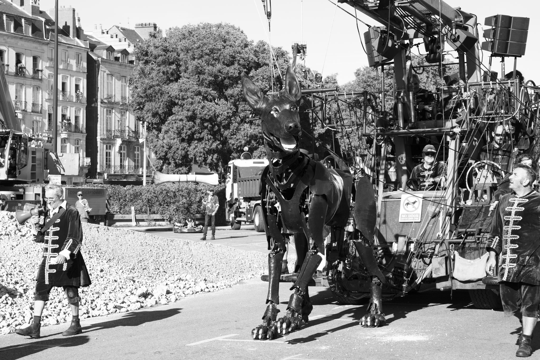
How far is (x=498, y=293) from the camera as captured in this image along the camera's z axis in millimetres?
9227

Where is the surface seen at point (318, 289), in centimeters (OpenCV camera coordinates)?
(87, 198, 1218)

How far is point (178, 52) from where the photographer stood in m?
41.0

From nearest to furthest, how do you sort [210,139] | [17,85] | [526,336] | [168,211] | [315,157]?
[526,336], [315,157], [168,211], [210,139], [17,85]

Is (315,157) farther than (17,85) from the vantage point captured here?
No

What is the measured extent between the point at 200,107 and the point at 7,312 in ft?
99.4

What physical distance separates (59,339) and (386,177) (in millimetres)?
6211

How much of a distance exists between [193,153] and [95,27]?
137 ft

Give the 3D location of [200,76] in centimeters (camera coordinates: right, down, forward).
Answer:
(-408, -609, 3984)

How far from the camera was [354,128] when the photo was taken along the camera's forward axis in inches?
566

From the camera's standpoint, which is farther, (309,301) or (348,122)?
(348,122)

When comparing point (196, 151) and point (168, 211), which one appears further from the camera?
point (196, 151)

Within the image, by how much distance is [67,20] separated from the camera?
64.8 m

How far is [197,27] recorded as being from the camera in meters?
41.7

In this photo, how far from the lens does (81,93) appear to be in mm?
62719

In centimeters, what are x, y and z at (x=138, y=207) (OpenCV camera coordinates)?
(-672, 140, 3462)

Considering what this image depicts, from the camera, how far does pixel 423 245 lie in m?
9.94

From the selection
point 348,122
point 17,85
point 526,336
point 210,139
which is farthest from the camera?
point 17,85

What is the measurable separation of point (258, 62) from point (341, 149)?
30.7m

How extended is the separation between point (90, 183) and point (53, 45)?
55.9 feet

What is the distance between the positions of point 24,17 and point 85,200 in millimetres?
39999

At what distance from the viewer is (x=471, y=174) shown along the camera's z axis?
11109mm

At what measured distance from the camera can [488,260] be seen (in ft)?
23.9
